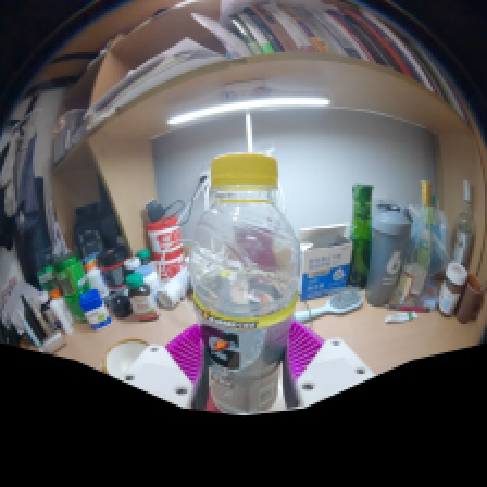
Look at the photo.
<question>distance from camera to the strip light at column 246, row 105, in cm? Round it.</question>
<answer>28 cm</answer>
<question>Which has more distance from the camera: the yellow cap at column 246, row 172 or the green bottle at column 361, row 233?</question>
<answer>the green bottle</answer>
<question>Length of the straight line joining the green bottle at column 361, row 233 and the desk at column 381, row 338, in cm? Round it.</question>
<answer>24 cm</answer>
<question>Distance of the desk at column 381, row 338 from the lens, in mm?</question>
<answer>250 mm</answer>
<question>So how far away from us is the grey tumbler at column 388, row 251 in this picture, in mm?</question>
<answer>288 mm</answer>
